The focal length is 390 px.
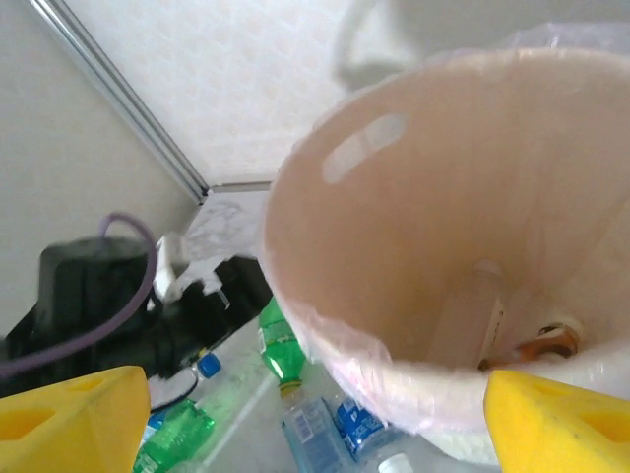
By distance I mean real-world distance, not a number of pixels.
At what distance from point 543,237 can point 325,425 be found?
298 millimetres

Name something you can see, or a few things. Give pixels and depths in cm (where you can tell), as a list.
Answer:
- bin (296, 197): 30.6 cm
- clear bottle (472, 315)

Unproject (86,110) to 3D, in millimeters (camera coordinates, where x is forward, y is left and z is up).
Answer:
(707, 421, 237)

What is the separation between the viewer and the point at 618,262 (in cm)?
31.1

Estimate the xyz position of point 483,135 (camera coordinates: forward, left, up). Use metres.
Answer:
(0.341, -0.150, 0.092)

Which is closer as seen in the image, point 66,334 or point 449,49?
point 66,334

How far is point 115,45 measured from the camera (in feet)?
2.22

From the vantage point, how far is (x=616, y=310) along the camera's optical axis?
33.1cm

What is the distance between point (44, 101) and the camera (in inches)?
25.33

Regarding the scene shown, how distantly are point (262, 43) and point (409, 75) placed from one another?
34.5cm

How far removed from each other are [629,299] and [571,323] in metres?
0.11

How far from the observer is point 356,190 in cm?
35.9

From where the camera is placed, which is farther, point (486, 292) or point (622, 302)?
point (486, 292)

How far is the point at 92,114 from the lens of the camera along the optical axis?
719mm

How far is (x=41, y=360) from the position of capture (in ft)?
0.80

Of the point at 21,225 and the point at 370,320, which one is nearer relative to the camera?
the point at 370,320

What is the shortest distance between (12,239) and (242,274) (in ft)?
1.52

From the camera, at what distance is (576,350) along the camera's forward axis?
1.252ft
